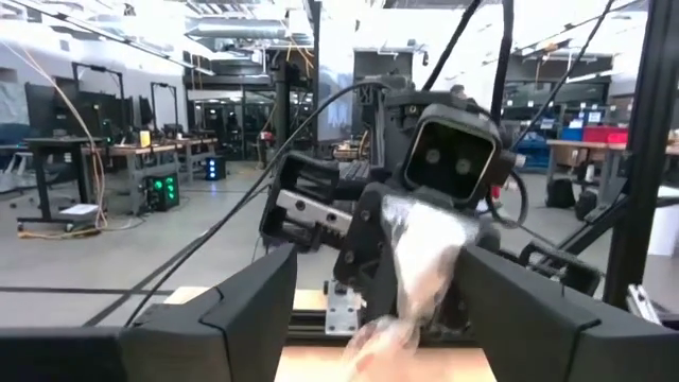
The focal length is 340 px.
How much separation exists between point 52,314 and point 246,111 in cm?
446.1

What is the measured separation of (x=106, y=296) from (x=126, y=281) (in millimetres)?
214

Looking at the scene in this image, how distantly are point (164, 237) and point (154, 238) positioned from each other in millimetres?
95

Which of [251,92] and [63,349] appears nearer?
[63,349]

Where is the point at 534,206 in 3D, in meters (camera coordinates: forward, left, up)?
(5.034, -2.830, -0.178)

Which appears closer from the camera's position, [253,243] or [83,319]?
[83,319]

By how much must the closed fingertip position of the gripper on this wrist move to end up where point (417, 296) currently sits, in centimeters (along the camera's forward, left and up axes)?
(0.1, -1.4, -1.4)

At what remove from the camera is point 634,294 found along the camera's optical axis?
1.606 feet

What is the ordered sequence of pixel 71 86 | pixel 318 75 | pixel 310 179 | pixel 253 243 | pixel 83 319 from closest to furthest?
pixel 310 179 → pixel 318 75 → pixel 83 319 → pixel 253 243 → pixel 71 86

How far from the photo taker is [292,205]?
0.213 metres

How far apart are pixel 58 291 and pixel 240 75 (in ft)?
14.277

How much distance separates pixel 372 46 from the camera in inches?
206.02

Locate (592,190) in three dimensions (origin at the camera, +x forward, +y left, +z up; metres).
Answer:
(4.611, -3.394, 0.052)

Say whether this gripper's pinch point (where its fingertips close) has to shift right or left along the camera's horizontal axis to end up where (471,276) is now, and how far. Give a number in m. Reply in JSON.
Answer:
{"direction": "right", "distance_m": 0.026}

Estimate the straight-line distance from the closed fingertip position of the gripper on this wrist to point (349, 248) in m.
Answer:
0.079

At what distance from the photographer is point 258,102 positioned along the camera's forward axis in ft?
19.606

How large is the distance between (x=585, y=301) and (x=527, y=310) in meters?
0.011

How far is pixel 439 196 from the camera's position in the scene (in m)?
0.208

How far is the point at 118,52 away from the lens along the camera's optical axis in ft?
16.319

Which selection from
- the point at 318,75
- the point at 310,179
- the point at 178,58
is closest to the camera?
the point at 310,179

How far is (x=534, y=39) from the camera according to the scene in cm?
494.2

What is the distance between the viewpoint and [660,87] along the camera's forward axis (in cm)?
44.6

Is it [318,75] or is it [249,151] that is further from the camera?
[249,151]

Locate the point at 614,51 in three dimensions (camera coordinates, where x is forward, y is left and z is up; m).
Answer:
(4.690, -3.765, 1.973)

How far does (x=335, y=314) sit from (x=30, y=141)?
13.847ft

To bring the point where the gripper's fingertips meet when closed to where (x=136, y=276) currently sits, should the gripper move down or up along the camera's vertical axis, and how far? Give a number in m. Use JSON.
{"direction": "down", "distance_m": 0.604}

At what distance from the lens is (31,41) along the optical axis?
14.794ft
